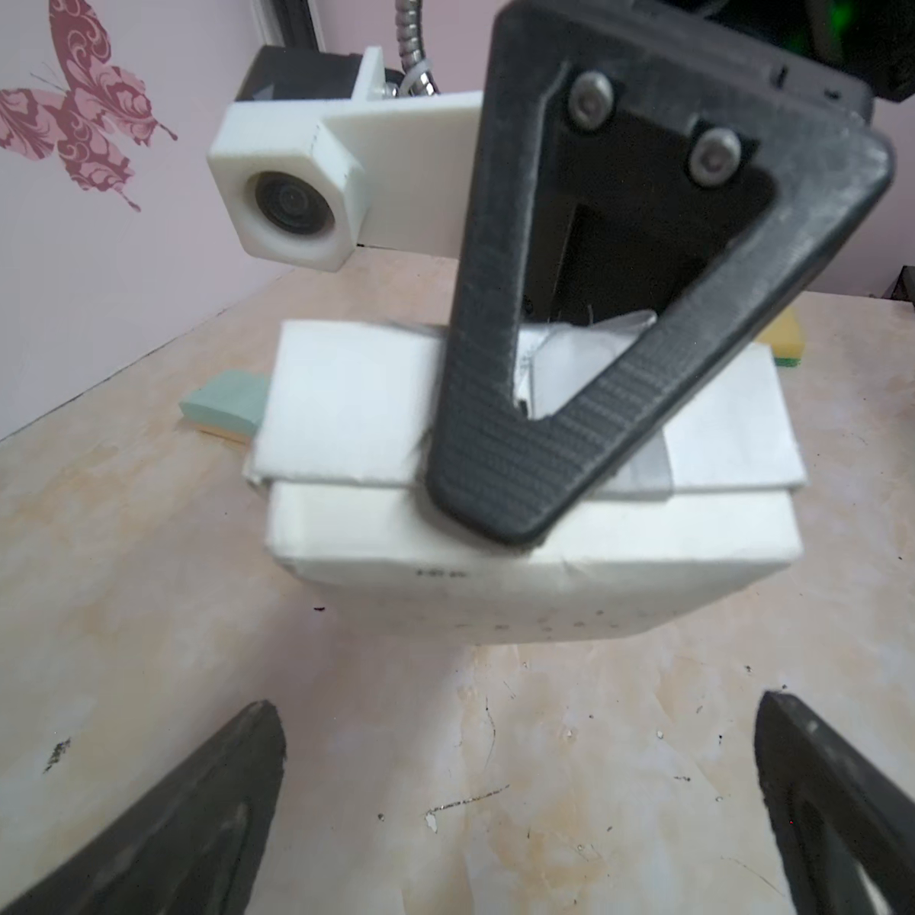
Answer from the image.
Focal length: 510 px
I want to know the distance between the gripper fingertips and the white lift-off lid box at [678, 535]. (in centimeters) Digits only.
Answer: 5.1
